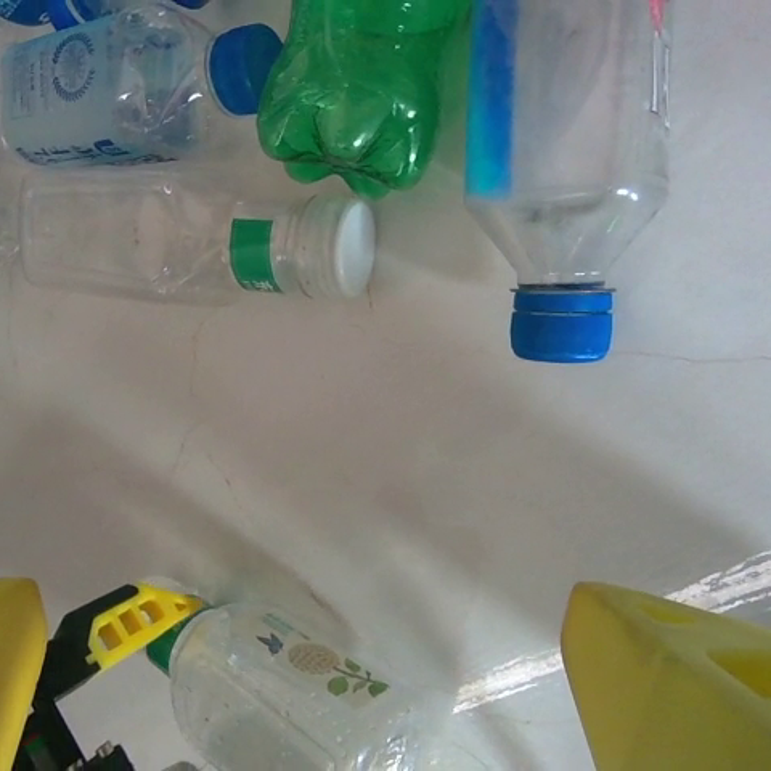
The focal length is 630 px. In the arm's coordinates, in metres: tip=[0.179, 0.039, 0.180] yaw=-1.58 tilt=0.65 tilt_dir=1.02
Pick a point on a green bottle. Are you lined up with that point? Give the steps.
Green bottle: pixel (363, 82)
Spot straight below the gripper: (551, 418)
Gap right in the picture ≈ -0.049 m
Gap up in the picture ≈ 0.111 m
Picture right, in the arm's axes = (cos(yaw), sin(yaw)) = (cos(-1.58), sin(-1.58)) = (-0.009, -1.000)
Picture up, in the arm's axes = (-sin(yaw), cos(yaw)) = (1.000, -0.009)
Move = gap right × picture right + gap up × picture up = -0.049 × (-0.009, -1.000) + 0.111 × (1.000, -0.009) = (0.111, 0.048) m
Target = tip + move = (0.179, 0.039) + (0.111, 0.048) = (0.290, 0.087) m
Length of the move = √(0.111² + 0.048²) = 0.121 m
Lined up (within 0.02 m)? 0.121 ≥ 0.02, so no
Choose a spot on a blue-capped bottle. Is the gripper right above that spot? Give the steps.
Blue-capped bottle: pixel (588, 161)
Spot straight below the gripper: (551, 418)
Gap right in the picture ≈ 0.015 m
Gap up in the picture ≈ 0.082 m
Picture right, in the arm's axes = (cos(yaw), sin(yaw)) = (cos(-1.58), sin(-1.58)) = (-0.009, -1.000)
Picture up, in the arm's axes = (-sin(yaw), cos(yaw)) = (1.000, -0.009)
Move = gap right × picture right + gap up × picture up = 0.015 × (-0.009, -1.000) + 0.082 × (1.000, -0.009) = (0.082, -0.016) m
Target = tip + move = (0.179, 0.039) + (0.082, -0.016) = (0.261, 0.023) m
Length of the move = √(0.082² + (-0.016)²) = 0.084 m
Lined up (within 0.02 m)? 0.084 ≥ 0.02, so no
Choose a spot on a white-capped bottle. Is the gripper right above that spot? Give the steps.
White-capped bottle: pixel (140, 241)
Spot straight below the gripper: (551, 418)
Gap right in the picture ≈ -0.159 m
Gap up in the picture ≈ 0.067 m
Picture right, in the arm's axes = (cos(yaw), sin(yaw)) = (cos(-1.58), sin(-1.58)) = (-0.009, -1.000)
Picture up, in the arm's axes = (-sin(yaw), cos(yaw)) = (1.000, -0.009)
Move = gap right × picture right + gap up × picture up = -0.159 × (-0.009, -1.000) + 0.067 × (1.000, -0.009) = (0.068, 0.158) m
Target = tip + move = (0.179, 0.039) + (0.068, 0.158) = (0.247, 0.197) m
Length of the move = √(0.068² + 0.158²) = 0.172 m
Lined up (within 0.02 m)? 0.172 ≥ 0.02, so no
